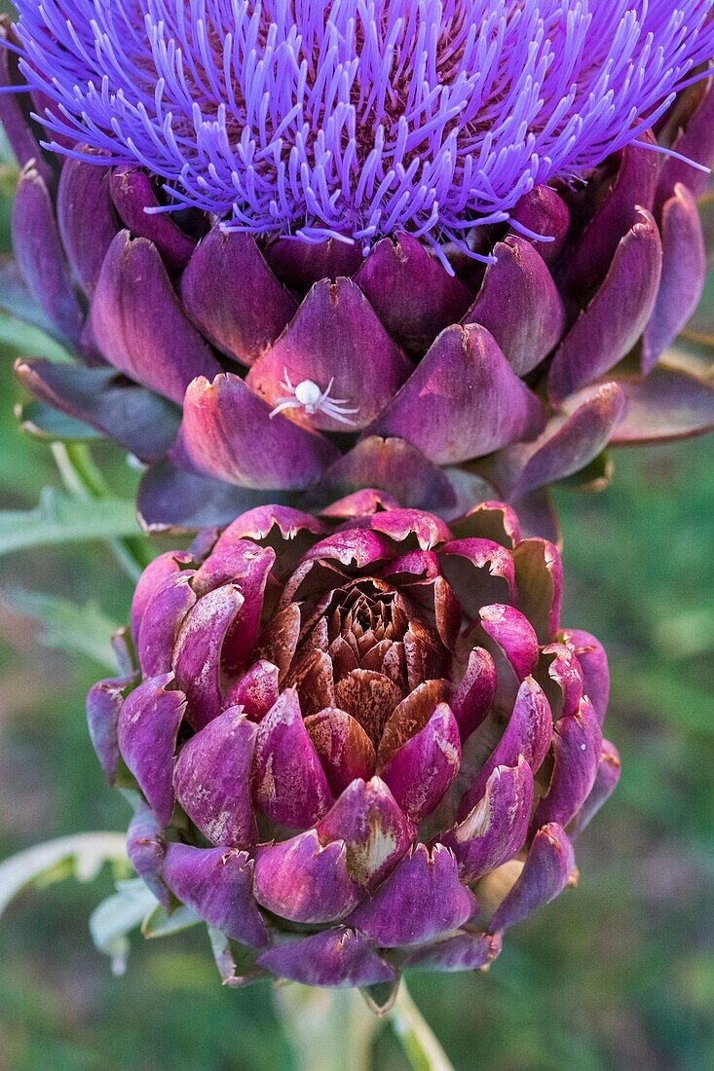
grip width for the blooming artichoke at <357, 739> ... 3 in
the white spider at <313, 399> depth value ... 12 in
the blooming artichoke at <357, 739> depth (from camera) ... 12 in
